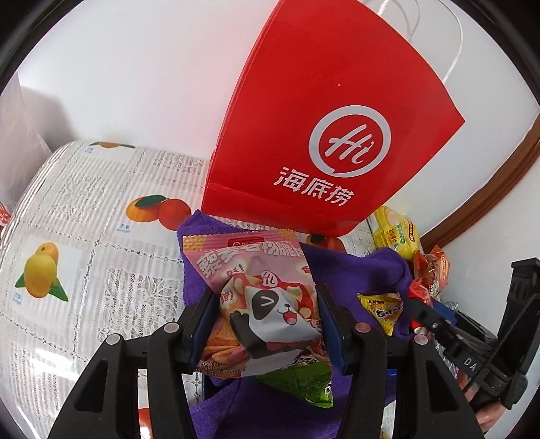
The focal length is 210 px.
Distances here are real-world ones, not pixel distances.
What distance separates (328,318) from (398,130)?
181 millimetres

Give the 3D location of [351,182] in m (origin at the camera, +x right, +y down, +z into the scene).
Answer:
(0.094, -0.058, 0.211)

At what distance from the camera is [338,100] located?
13.3cm

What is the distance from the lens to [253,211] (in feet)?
0.824

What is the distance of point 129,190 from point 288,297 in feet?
0.792

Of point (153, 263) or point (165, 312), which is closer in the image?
point (165, 312)

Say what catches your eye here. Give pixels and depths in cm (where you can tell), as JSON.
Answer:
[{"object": "purple towel-lined bin", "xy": [378, 270], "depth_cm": 29.2}, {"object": "white Hi logo", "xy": [331, 135], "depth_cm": 16.2}, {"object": "green packet", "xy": [300, 382], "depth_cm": 13.7}, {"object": "fruit-print tablecloth", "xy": [67, 209]}]

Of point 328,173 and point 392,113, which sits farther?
point 328,173

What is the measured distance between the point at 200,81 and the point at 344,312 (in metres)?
0.288

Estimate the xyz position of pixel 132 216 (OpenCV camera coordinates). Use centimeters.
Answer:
(-15.6, -2.1, 20.5)

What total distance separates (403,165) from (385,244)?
0.201 m

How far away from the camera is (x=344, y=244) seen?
1.099ft

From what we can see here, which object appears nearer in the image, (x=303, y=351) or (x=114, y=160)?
(x=303, y=351)

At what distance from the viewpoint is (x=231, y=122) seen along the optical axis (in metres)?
0.153

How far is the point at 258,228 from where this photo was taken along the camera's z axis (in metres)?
0.268

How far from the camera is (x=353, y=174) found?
201 mm

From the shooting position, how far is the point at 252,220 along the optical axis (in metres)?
0.265

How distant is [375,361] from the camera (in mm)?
54
